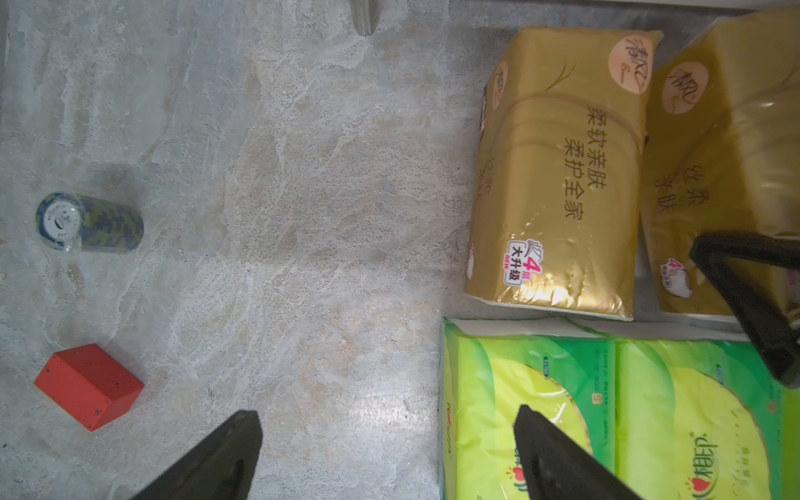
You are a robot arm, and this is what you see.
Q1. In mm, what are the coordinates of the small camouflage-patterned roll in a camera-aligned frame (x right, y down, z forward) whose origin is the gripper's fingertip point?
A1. (-213, -74, 96)

